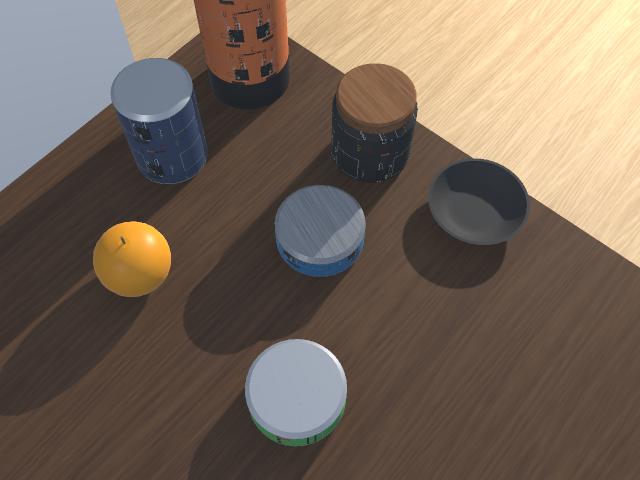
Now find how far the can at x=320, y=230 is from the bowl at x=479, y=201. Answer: Around 169 millimeters, point to point.
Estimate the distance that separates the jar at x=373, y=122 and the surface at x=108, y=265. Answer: Just about 265 millimeters.
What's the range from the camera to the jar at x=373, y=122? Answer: I'd estimate 653 millimeters.
